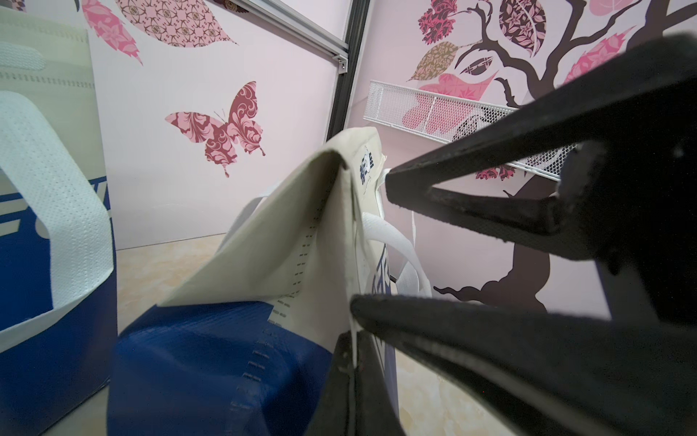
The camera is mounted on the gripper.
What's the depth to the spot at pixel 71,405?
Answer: Approximately 18.9 centimeters.
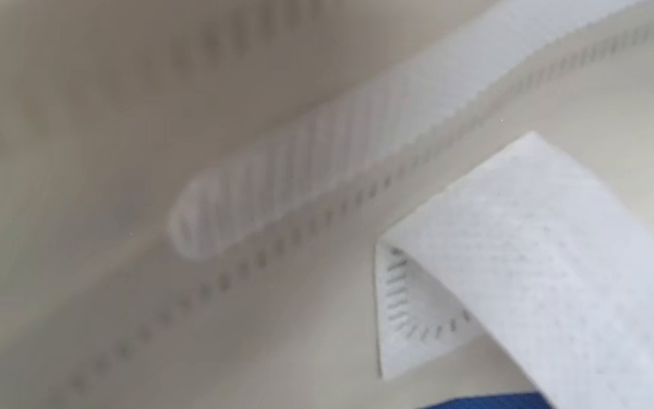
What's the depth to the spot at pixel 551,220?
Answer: Approximately 6.8 centimeters.
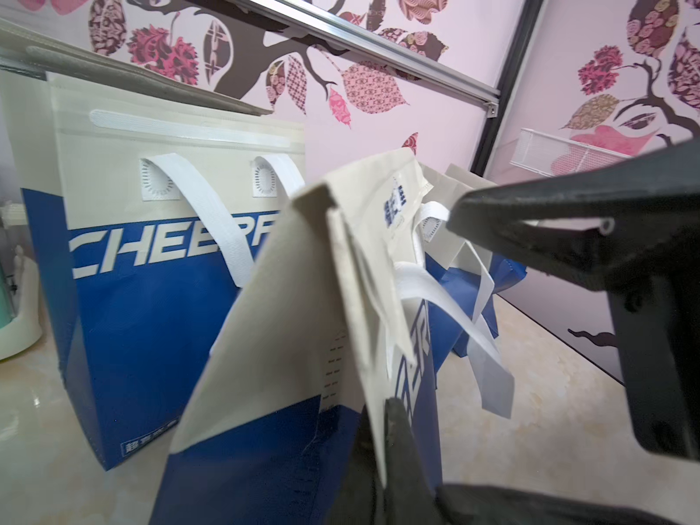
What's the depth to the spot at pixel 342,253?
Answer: Approximately 7.1 centimeters.
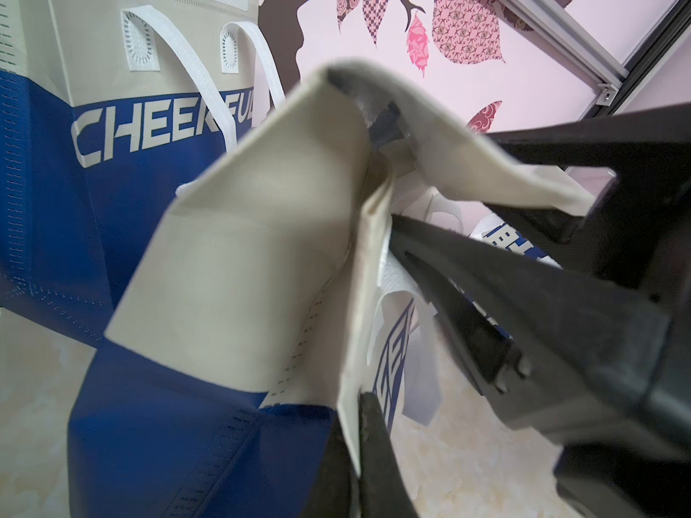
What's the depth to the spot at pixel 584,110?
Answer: Approximately 60.8 centimeters.
